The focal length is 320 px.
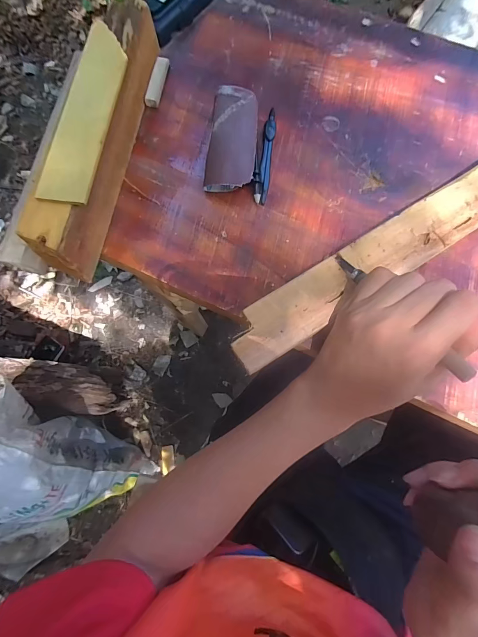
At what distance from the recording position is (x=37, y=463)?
25.74 inches

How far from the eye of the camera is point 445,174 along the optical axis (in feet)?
1.073

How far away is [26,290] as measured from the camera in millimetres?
1258

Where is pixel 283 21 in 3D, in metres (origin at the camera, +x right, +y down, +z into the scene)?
(0.054, -0.359, 0.388)

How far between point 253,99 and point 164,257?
0.184 m

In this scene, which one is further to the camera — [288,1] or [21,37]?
[21,37]

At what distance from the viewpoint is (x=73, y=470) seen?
2.560ft

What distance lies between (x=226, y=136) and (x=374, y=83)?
0.188 meters

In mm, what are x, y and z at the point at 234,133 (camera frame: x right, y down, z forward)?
(-4, -183, 318)

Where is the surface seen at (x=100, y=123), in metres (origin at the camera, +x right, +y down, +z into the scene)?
(-0.120, -0.169, 0.279)

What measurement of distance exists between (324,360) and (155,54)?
385 mm

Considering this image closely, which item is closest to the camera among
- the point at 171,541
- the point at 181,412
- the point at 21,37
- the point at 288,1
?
the point at 171,541

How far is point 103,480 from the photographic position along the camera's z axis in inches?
35.18

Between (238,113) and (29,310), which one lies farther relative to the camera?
(29,310)

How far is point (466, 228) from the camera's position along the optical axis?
10.91 inches

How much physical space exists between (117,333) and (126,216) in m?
0.970

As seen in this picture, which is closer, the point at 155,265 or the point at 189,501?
the point at 189,501

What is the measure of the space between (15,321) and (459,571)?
143.7 centimetres

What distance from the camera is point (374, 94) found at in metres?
0.356

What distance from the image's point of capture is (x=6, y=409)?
59.6 centimetres

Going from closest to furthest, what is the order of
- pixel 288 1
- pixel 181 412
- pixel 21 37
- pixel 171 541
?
pixel 171 541
pixel 288 1
pixel 181 412
pixel 21 37

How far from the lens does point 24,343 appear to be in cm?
121.9

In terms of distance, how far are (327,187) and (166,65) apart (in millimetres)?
236
